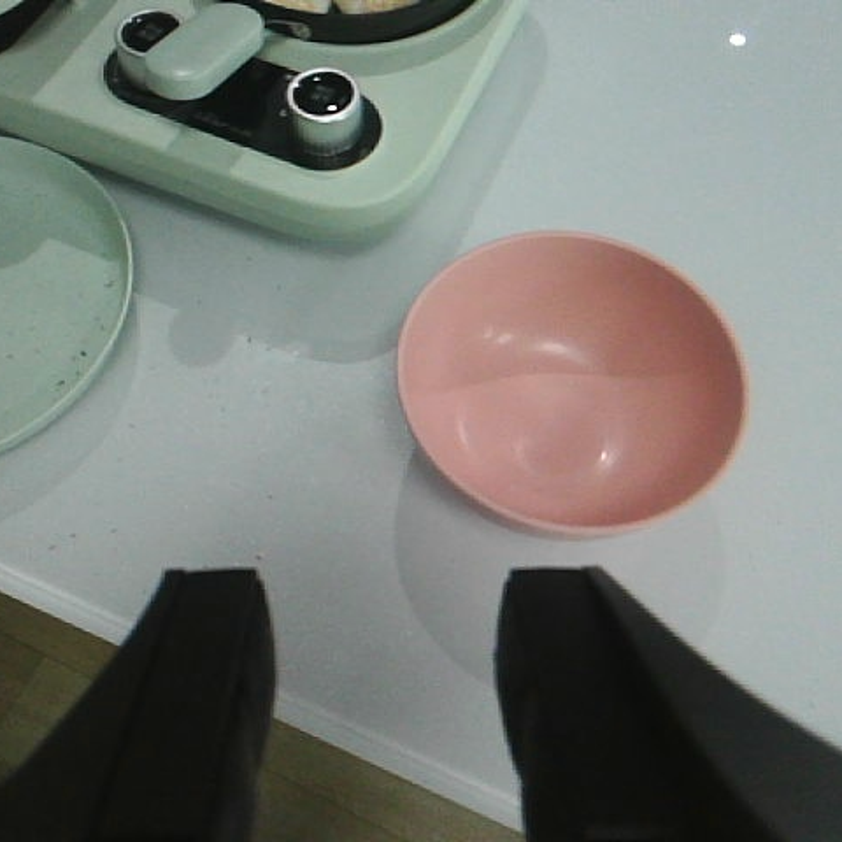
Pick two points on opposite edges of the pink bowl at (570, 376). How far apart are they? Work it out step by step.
Real span ~ 12.9 cm
Opposite edges: (453, 265), (688, 499)
Apparent span = sqrt((688 - 453)**2 + (499 - 265)**2) = 332 px
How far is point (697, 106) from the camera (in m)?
0.476
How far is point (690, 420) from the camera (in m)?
0.349
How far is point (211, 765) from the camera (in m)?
0.077
